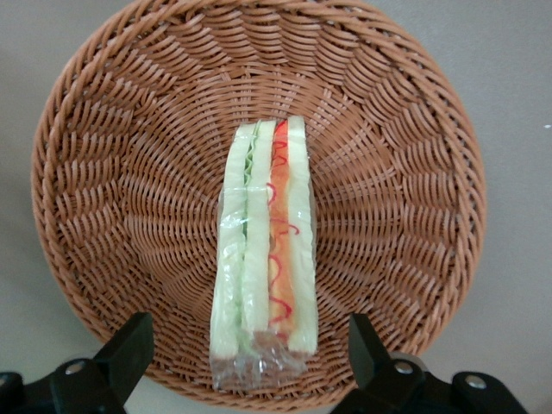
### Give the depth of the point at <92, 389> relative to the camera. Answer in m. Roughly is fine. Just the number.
0.09

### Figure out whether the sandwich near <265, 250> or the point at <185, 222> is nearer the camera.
sandwich near <265, 250>

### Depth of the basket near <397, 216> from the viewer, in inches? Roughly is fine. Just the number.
10

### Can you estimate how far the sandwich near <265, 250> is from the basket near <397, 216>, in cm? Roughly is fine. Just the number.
13

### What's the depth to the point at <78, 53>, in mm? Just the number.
197

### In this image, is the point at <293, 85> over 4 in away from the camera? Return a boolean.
True

